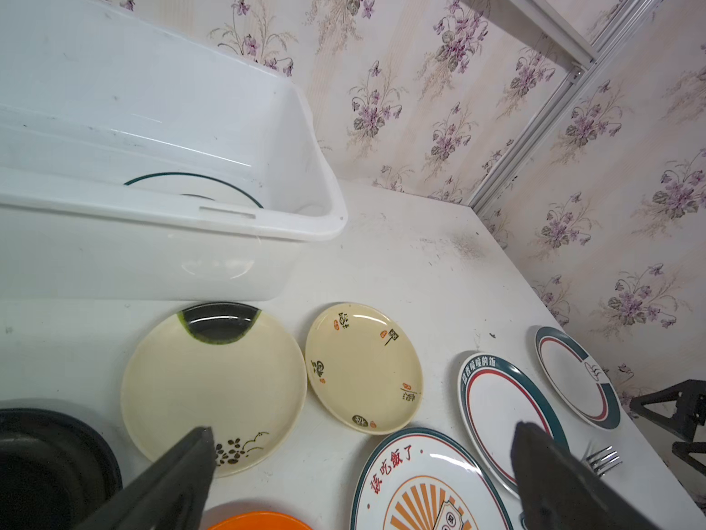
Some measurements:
I can touch the black plate at [14, 470] with my fingertips by moving 222 millimetres left, 108 millimetres down and 62 millimetres forward.
The gap between the jaw tips and the white plastic bin at [99, 253] is about 255 millimetres.
